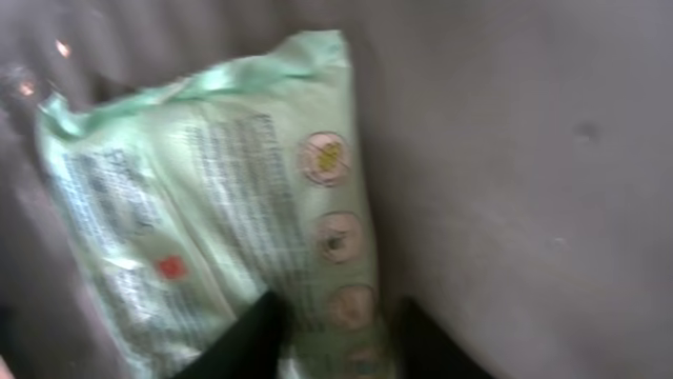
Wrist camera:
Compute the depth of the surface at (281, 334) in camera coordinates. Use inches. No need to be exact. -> 4 in.
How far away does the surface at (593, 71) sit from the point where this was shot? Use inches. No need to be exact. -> 4 in.
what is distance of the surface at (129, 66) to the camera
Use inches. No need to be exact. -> 4 in.
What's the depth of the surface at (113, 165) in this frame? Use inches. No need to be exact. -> 3 in.
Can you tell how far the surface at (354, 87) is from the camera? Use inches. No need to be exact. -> 4 in.
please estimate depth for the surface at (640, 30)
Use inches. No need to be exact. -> 4 in.
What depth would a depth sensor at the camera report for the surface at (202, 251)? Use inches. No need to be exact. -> 3 in.
